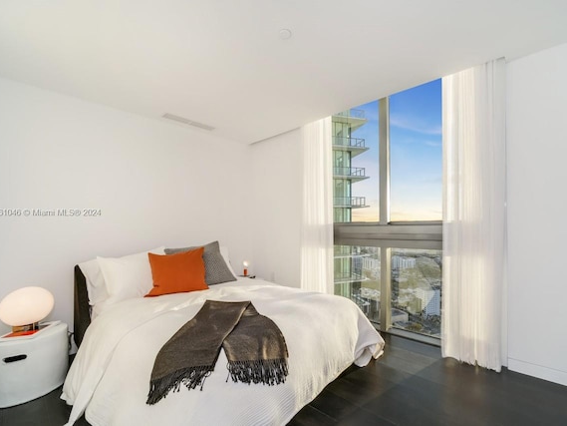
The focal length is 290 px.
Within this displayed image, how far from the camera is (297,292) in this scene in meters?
2.51

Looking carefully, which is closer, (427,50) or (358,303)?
(427,50)

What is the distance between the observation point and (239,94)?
9.25 feet

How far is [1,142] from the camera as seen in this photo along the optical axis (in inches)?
99.4

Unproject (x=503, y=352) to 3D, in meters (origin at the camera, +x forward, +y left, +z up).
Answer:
(2.28, -1.78, -1.13)

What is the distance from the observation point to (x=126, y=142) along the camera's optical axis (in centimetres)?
323

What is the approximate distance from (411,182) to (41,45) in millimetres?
3305

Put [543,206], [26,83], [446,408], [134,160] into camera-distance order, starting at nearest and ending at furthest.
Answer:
[446,408], [543,206], [26,83], [134,160]

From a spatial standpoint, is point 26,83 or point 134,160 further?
point 134,160

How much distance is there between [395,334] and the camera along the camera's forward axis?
307cm

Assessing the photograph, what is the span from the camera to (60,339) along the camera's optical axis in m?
2.25

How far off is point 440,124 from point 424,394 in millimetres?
2419

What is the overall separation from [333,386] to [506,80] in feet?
9.05

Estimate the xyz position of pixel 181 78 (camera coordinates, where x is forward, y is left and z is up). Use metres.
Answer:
(2.52, 0.86, 1.15)

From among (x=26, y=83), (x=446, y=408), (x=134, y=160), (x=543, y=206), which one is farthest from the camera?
(x=134, y=160)

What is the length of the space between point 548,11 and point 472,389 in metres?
2.50

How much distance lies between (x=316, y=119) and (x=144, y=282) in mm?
2526

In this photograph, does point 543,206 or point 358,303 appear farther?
point 358,303

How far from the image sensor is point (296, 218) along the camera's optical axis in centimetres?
390

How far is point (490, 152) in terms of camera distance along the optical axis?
7.53ft

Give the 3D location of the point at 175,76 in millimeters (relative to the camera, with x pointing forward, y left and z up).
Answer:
(2488, 899, 1147)

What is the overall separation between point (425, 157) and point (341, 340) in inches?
80.9

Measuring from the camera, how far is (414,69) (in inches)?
92.6
